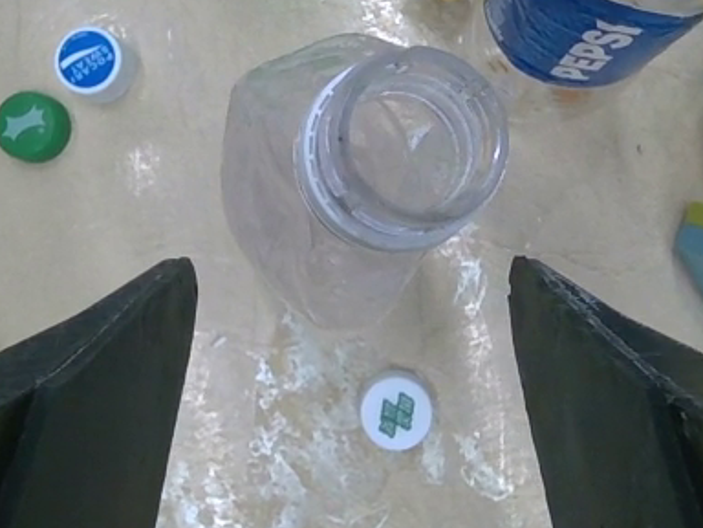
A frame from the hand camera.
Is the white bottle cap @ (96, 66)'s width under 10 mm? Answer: Nope
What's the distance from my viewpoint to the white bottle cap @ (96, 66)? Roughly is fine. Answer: Maybe 30 cm.
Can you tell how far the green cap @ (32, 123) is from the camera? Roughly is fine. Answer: Maybe 30 cm.
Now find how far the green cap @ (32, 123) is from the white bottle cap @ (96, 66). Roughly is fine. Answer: My estimate is 4 cm.
